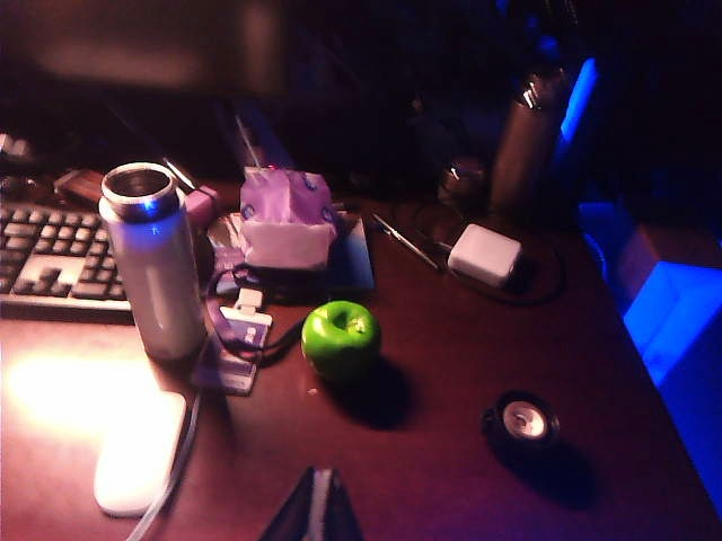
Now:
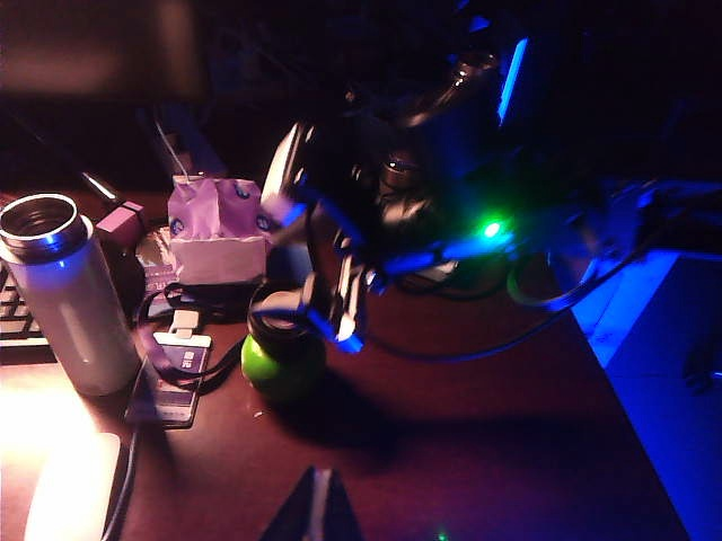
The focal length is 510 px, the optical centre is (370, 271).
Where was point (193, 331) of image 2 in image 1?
[256, 309]
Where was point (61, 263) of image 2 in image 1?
[154, 226]
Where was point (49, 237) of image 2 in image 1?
[147, 200]
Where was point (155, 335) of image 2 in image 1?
[221, 309]
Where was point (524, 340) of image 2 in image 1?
[575, 350]
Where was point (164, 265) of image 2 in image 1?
[232, 247]
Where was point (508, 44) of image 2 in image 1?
[576, 60]
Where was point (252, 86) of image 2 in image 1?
[321, 91]
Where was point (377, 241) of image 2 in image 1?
moved
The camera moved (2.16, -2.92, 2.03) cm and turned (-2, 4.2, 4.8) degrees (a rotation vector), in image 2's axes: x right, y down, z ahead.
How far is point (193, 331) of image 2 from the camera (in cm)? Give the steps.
In image 1: (256, 309)
Lens distortion: small
With the camera's turn undone = (256, 309) rotated by (2, -4.2, -4.8) degrees = (219, 303)
Shift in y = 303 − 331 = -28 px
Pixels from centre = 303 − 271 = 32 px
Depth = (focal length × move down − pixels from centre × move ahead) ÷ shift = (510 × (-2.92) − 32 × 2.03) ÷ (-28) = (-1489.2 − 64.96) ÷ (-28) = -1554.16 ÷ (-28) = 55.5 cm
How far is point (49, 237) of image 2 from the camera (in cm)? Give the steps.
In image 1: (147, 200)
Lens distortion: small
With the camera's turn undone = (147, 200) rotated by (2, -4.2, -4.8) degrees = (93, 200)
Shift in x = 93 − 49 = 44 px
Pixels from centre = 93 − 370 = -277 px
Depth = (focal length × move right − pixels from centre × move ahead) ÷ shift = (510 × 2.16 − (-277) × 2.03) ÷ 44 = (1101.6 − (-562.31)) ÷ 44 = 1663.91 ÷ 44 = 37.8 cm
